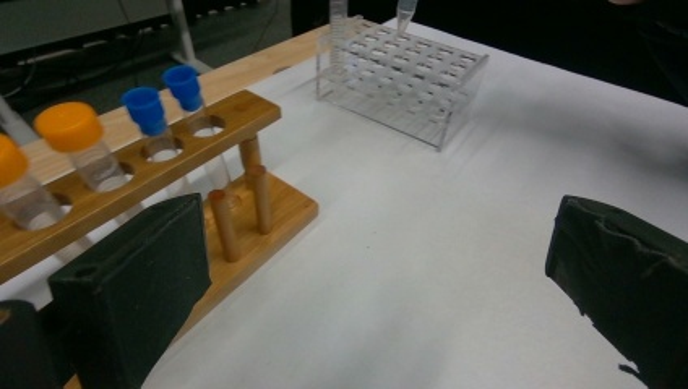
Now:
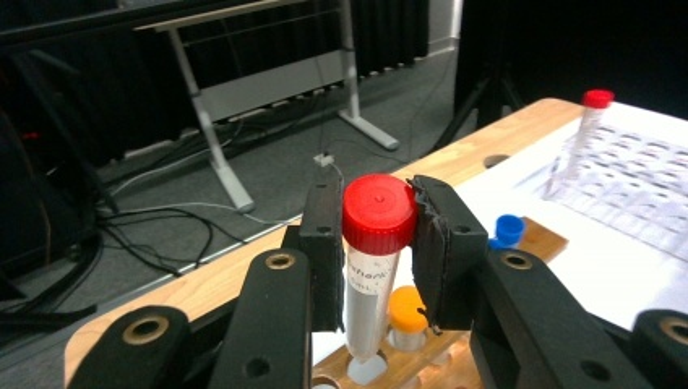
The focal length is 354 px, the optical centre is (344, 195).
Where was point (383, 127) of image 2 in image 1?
hidden
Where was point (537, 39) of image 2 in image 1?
out of view
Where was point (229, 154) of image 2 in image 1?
[23, 106]
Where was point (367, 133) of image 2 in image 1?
hidden
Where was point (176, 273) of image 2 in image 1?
out of view
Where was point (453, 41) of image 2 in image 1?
out of view
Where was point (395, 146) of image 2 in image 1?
hidden
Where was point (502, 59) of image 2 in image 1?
out of view
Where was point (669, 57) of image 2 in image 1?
out of view
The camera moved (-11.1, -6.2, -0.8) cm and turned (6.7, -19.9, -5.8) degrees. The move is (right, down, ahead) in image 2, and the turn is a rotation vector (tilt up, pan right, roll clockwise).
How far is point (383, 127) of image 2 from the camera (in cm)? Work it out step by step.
Match in image 1: hidden, so can't triangulate
Depth ≈ 187.4 cm
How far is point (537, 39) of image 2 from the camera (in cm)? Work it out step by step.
Match in image 1: out of view, so can't triangulate
Depth ≈ 128.6 cm
